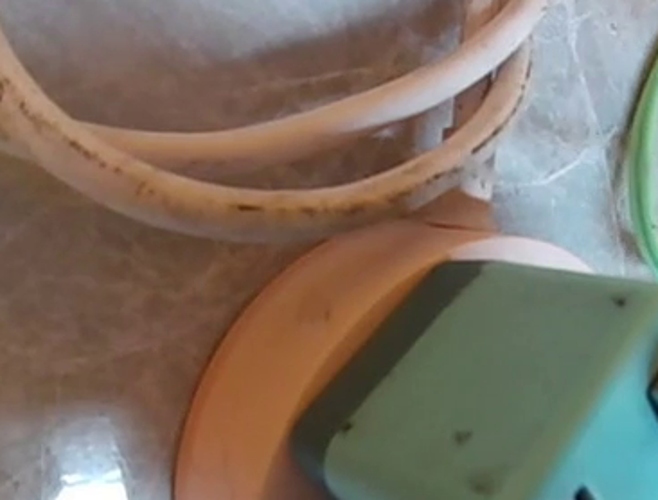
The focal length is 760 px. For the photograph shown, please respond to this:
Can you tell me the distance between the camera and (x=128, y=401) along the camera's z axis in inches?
4.78

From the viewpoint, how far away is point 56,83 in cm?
10.9

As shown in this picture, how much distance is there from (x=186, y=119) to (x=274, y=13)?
0.025 meters

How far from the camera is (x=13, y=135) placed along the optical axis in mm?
88

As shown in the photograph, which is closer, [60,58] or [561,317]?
[561,317]

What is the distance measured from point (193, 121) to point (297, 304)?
0.035 m

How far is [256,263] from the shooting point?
0.133m

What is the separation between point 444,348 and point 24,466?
70mm

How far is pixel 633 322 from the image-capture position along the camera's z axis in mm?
77

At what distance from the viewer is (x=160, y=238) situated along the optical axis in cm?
12.2

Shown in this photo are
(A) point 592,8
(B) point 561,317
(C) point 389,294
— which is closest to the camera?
(B) point 561,317

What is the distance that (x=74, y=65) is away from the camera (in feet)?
0.360

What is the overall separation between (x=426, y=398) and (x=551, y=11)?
0.120 metres

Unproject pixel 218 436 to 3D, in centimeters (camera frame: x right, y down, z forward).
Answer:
(-1.7, 2.8, 11.4)

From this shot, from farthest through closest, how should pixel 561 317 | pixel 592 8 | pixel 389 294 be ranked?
pixel 592 8
pixel 389 294
pixel 561 317

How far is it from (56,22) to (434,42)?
7.7 cm

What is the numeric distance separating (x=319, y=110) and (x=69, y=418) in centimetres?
6.5

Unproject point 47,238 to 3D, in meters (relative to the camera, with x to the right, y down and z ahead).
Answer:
(-0.043, -0.002, 0.111)

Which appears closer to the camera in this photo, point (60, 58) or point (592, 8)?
point (60, 58)

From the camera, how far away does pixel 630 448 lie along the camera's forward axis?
7.4cm

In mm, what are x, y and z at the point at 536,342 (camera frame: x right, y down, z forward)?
(23, 10, 83)

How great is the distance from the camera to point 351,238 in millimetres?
130

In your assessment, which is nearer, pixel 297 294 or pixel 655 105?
pixel 297 294
